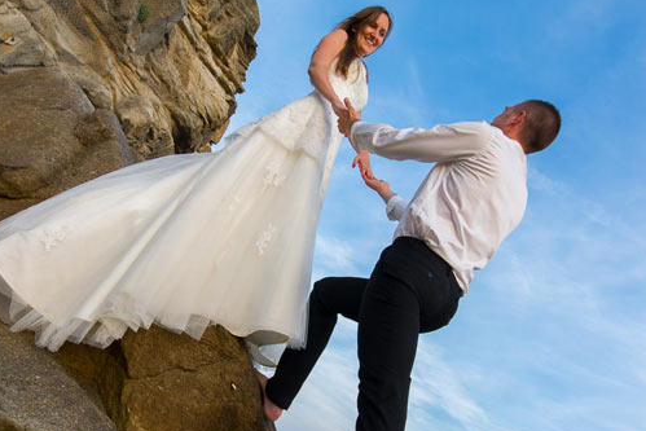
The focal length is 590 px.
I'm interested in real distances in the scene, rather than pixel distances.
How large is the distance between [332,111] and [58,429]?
9.08 feet

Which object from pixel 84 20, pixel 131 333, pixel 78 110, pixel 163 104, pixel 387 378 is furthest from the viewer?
pixel 163 104

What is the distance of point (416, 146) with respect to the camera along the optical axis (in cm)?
332

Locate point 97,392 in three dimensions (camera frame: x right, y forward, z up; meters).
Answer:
(-1.37, 3.42, -1.08)

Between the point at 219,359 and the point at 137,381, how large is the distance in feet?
1.84

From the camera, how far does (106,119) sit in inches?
215

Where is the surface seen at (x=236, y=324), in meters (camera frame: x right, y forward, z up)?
(-0.54, 3.58, -0.68)

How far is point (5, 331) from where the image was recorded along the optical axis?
3.23m

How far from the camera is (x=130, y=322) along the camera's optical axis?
325cm

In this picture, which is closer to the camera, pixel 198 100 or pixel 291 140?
pixel 291 140

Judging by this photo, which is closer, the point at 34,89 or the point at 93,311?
the point at 93,311

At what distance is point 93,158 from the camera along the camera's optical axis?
5.14m

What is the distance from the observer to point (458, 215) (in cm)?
311

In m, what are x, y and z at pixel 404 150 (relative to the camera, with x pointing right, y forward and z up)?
(0.45, 3.38, 0.36)

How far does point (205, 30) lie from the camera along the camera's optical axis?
2519cm

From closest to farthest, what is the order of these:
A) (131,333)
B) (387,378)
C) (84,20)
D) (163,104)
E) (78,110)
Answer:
(387,378)
(131,333)
(78,110)
(84,20)
(163,104)

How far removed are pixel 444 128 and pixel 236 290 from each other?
1.57 m

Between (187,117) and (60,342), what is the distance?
20.1m

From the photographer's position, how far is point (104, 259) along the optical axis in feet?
11.2

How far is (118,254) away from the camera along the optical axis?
3.46 m

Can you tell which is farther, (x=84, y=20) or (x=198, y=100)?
(x=198, y=100)

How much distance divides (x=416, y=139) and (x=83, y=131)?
341cm

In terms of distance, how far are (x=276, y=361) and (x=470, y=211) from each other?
1775mm
